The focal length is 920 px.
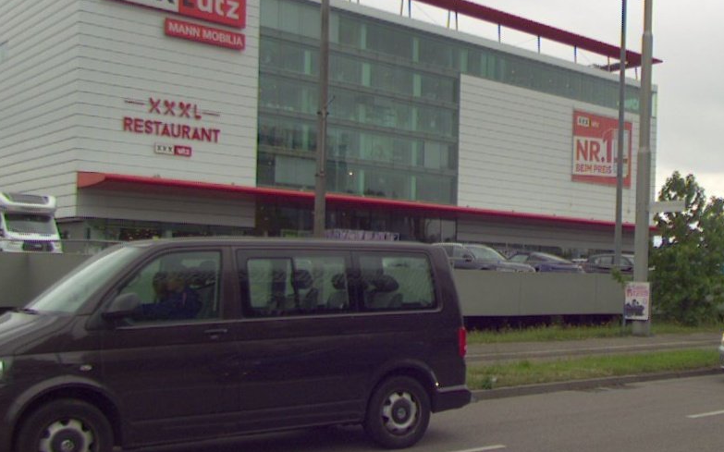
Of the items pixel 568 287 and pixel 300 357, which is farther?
pixel 568 287

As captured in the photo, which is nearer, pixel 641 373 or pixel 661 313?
pixel 641 373

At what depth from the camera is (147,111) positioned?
7659 cm

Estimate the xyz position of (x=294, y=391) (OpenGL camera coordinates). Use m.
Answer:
(-0.59, -1.38, -7.97)

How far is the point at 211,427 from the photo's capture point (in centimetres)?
763

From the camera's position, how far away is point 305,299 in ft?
27.9

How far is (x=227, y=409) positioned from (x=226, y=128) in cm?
7420

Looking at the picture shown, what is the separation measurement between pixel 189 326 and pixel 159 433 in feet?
2.81

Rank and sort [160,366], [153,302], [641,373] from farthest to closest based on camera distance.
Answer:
1. [641,373]
2. [153,302]
3. [160,366]

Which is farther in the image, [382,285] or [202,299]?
[382,285]

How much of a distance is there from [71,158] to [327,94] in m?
60.2

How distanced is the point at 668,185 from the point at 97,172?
51.9m

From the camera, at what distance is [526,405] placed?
37.0 ft

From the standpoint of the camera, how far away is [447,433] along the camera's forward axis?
924 cm

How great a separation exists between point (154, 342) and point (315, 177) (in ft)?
31.5

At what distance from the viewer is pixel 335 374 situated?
822 centimetres

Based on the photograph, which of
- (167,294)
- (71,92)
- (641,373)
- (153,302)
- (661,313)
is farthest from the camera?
(71,92)

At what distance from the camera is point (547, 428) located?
31.2 ft

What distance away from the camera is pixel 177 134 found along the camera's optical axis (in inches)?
3067

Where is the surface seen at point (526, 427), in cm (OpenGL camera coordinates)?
(174, -205, -950)

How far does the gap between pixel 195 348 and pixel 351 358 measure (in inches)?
57.3

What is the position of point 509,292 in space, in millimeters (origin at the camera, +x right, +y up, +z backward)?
(4295, -1870, -26554)

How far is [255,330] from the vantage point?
789 cm
